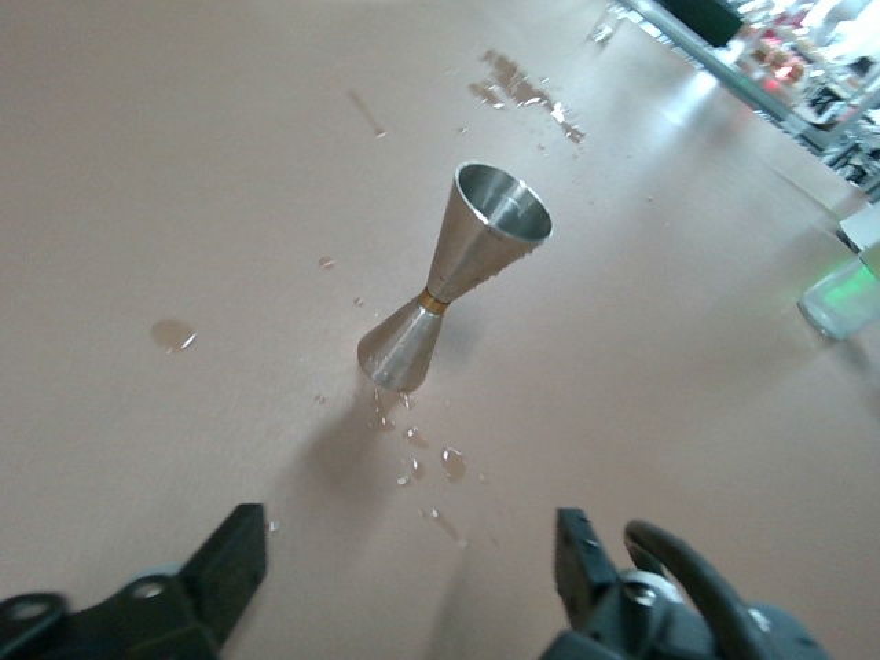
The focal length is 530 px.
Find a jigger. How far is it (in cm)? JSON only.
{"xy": [477, 250], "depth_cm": 21.8}
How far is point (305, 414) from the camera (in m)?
0.254
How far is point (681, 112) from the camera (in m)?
1.067
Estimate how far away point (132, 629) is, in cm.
9.3
